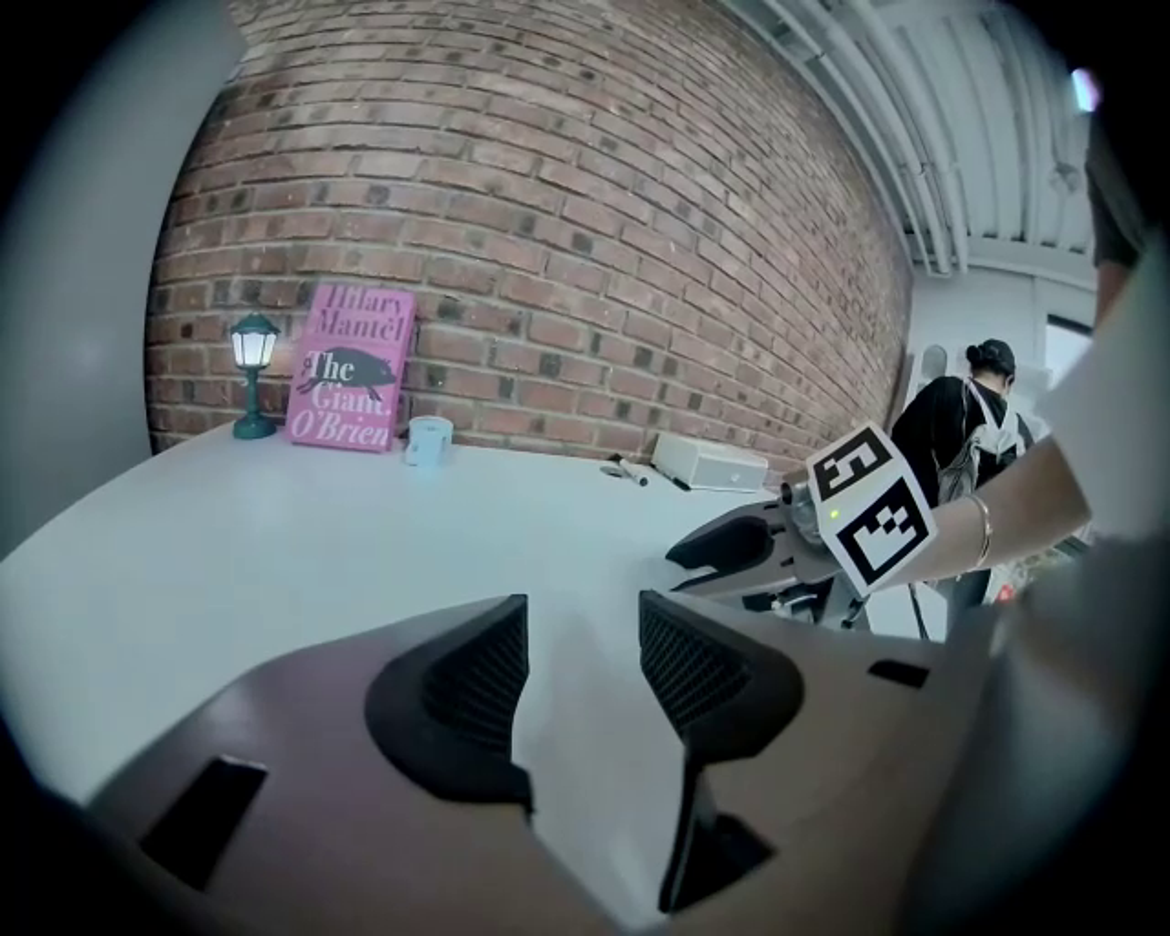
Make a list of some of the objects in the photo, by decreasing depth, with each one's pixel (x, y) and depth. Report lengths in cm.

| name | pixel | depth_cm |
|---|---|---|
| white box | [699, 465] | 50.3 |
| light blue mug | [430, 437] | 36.6 |
| pink book | [353, 348] | 30.7 |

